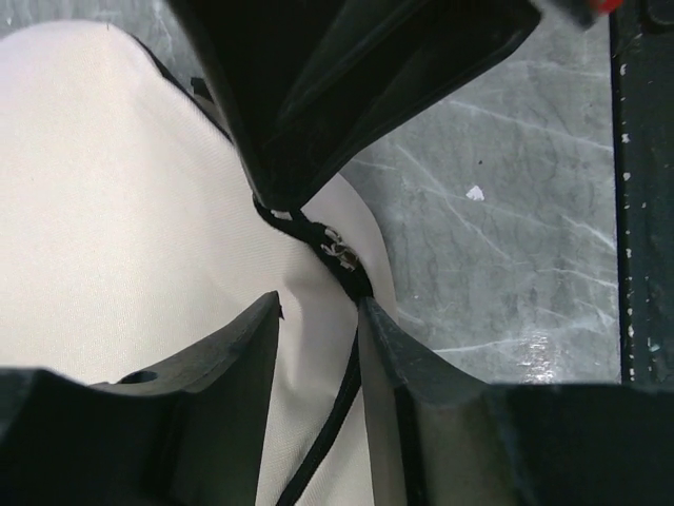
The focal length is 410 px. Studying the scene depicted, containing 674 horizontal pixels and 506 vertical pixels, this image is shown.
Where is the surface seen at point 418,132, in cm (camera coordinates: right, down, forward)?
(5.0, -7.5, 24.9)

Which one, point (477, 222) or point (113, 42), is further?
point (477, 222)

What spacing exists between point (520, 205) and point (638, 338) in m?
0.093

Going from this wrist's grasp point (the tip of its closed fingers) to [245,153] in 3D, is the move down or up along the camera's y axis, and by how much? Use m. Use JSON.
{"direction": "up", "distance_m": 0.041}

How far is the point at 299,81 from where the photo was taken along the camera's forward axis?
0.083 m

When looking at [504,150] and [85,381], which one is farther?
[504,150]

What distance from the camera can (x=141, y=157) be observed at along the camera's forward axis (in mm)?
181

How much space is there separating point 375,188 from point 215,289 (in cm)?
11.9

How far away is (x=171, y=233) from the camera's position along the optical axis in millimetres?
184

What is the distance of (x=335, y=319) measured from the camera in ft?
0.633

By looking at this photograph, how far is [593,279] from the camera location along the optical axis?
22.2 cm

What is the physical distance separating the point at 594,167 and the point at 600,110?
32mm

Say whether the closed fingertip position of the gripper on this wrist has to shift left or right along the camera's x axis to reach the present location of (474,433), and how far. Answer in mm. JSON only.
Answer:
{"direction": "right", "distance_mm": 17}

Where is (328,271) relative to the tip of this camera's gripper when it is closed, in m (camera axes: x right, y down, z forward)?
(0.002, -0.010, 0.043)

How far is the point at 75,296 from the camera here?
18.9cm

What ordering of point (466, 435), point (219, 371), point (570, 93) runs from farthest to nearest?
point (570, 93)
point (219, 371)
point (466, 435)

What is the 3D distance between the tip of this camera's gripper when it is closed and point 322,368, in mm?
53

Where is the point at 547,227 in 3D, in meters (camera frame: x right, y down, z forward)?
(0.118, -0.016, 0.229)

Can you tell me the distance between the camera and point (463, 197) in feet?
0.791

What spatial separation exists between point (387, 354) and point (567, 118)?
0.678ft

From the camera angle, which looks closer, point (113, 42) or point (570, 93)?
point (113, 42)

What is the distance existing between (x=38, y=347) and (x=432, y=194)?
0.218 metres

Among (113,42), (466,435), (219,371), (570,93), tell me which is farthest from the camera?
(570,93)

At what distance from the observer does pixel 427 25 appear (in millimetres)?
81

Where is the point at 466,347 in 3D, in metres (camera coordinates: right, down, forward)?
(0.075, 0.053, 0.237)

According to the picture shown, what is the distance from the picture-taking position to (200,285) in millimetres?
184

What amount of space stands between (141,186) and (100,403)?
0.166 m
